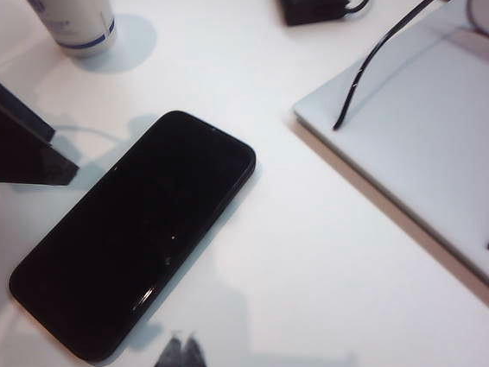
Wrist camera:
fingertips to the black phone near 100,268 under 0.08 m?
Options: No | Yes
No
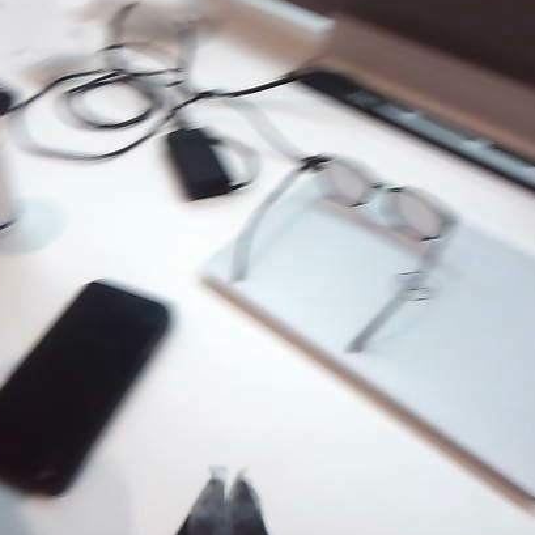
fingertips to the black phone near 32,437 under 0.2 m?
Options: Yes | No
No
